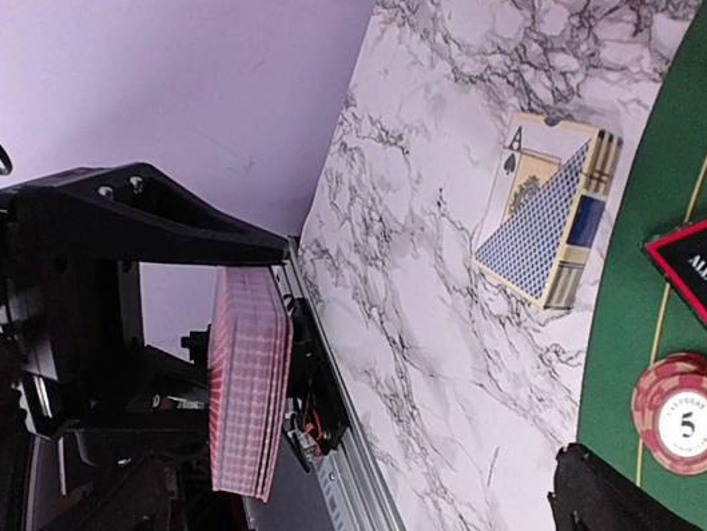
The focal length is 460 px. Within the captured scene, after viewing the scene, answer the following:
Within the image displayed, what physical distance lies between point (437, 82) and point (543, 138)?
0.156m

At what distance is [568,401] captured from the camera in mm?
209

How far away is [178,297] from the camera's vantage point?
0.699 meters

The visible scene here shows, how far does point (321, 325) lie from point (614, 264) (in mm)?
372

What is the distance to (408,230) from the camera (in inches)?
14.51

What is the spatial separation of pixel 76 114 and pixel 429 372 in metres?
0.493

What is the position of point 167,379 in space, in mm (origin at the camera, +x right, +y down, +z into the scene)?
(-82, 50, 188)

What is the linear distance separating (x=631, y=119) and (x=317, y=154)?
18.14 inches

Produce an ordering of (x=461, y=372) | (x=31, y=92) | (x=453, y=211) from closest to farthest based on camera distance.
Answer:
(x=461, y=372) → (x=453, y=211) → (x=31, y=92)

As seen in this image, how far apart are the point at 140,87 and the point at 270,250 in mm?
454

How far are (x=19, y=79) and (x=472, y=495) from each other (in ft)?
2.024

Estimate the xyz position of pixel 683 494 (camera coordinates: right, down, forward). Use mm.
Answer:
(135, 96, 140)

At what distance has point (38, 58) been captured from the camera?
41.1cm

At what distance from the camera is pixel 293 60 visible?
0.514 m

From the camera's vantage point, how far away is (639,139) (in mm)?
180

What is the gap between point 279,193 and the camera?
622 millimetres

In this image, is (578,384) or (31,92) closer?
(578,384)

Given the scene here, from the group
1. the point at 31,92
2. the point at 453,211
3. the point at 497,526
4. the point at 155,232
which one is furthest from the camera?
the point at 31,92

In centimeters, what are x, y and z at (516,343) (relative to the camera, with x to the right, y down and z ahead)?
(9.2, 4.4, 24.8)

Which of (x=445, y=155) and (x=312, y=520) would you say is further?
(x=312, y=520)

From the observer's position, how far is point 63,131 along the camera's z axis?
47.8 cm

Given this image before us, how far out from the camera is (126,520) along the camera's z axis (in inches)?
2.92

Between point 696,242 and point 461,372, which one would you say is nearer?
point 696,242
